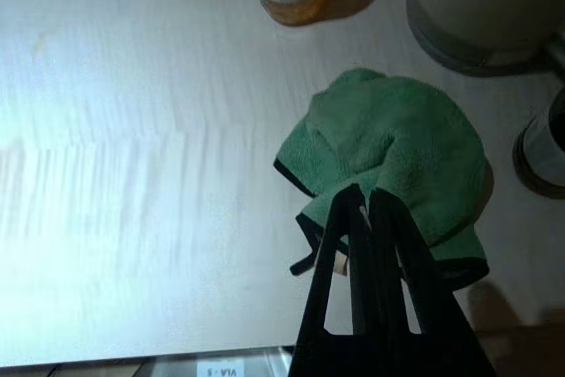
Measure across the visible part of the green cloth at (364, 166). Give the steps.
Physical size ≈ 17.0 cm
Edge pixels: (281, 146), (480, 196)
Size in pixels = √((480 − 281)² + (196 − 146)²) = 205 px
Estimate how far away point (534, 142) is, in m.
0.30
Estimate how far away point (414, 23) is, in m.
0.37
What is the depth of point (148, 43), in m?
0.42
